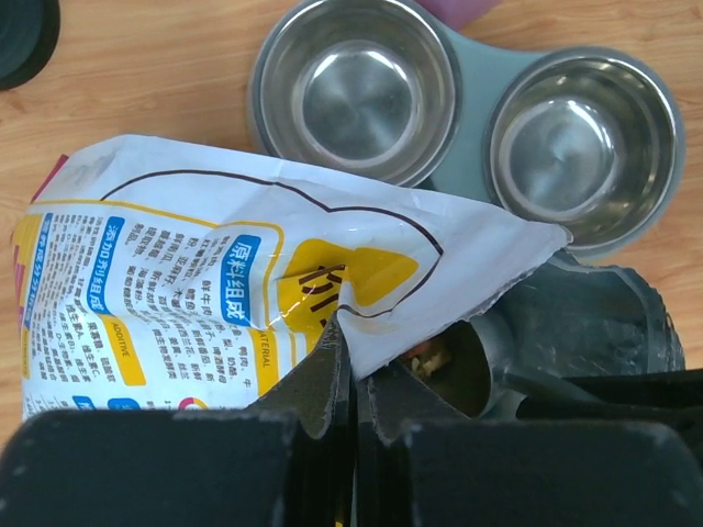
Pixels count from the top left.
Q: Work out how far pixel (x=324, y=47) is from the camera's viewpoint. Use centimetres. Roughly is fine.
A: 32 centimeters
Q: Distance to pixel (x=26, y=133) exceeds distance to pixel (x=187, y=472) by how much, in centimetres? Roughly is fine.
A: 32 centimeters
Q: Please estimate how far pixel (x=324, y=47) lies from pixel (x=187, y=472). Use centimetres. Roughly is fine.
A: 33 centimeters
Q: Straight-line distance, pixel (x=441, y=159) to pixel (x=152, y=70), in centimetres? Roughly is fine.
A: 22 centimeters
